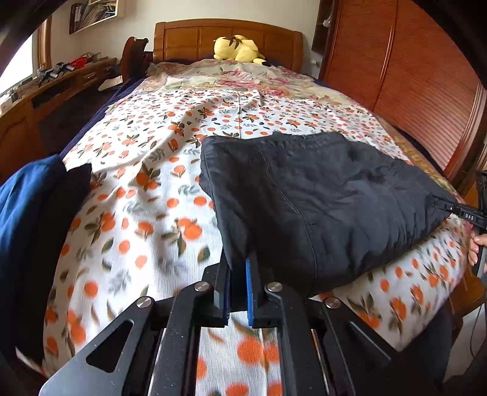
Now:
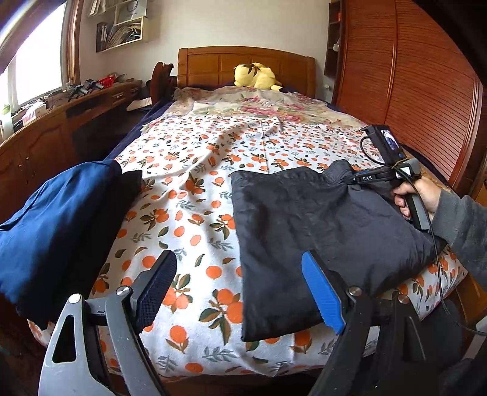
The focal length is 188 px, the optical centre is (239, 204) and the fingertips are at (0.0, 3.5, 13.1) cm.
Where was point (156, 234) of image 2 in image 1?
[99, 250]
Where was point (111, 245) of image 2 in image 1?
[55, 266]
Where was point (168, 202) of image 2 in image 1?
[116, 203]
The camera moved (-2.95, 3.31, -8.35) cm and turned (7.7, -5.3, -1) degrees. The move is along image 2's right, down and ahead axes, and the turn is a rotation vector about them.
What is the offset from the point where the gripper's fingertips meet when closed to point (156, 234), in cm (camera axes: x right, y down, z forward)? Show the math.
Same point in image 1: (99, 250)
Lens distortion: too large to triangulate
Depth ≈ 27.4 cm
Right of the camera ≈ -12.9 cm
Down from the camera ≈ 4.7 cm
Offset = (right, down, depth) - fingertips = (-12.9, 4.7, 27.4) - (0.0, 3.5, 13.1) = (-12.9, 1.2, 14.3) cm
Between the fingers? no
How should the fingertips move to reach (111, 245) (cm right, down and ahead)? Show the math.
Same point in image 1: (55, 266)
Lens distortion: too large to triangulate
Depth ≈ 24.0 cm
Right of the camera ≈ -20.0 cm
Down from the camera ≈ 6.4 cm
Offset = (right, down, depth) - fingertips = (-20.0, 6.4, 24.0) - (0.0, 3.5, 13.1) = (-20.0, 2.9, 10.9) cm
Between the fingers? no
